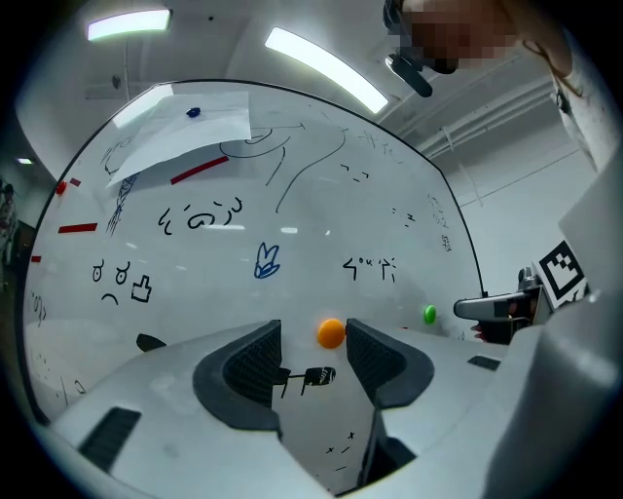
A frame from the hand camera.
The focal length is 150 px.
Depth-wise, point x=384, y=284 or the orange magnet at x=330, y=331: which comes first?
The orange magnet at x=330, y=331.

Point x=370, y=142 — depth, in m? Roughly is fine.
0.32 m.

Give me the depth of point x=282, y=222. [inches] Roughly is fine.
6 in.

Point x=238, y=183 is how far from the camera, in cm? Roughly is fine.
16 cm.

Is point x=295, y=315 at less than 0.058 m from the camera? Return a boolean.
False

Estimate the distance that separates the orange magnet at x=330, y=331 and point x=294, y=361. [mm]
45 mm.

